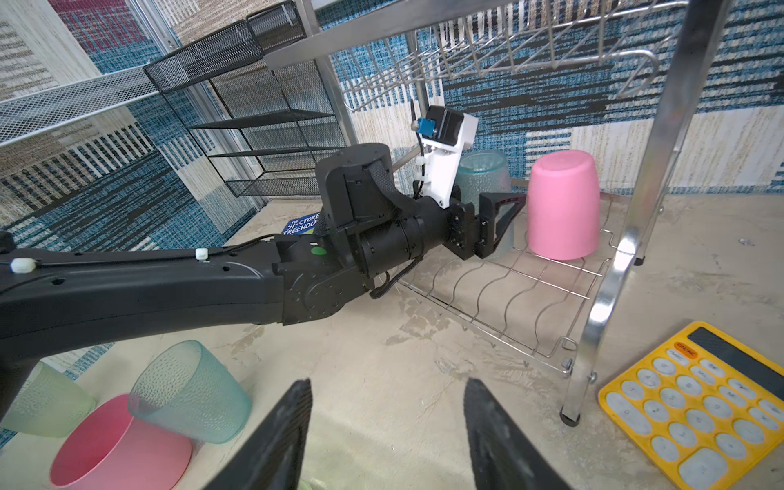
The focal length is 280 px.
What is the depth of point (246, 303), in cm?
22.9
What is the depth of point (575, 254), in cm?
32.5
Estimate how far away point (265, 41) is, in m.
0.535
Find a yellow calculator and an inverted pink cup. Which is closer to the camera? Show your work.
Yellow calculator: at (700, 402), depth ≈ 24.0 cm
Inverted pink cup: at (564, 203), depth ≈ 29.8 cm
Comparison: 24.0 < 29.8
Closer: yellow calculator
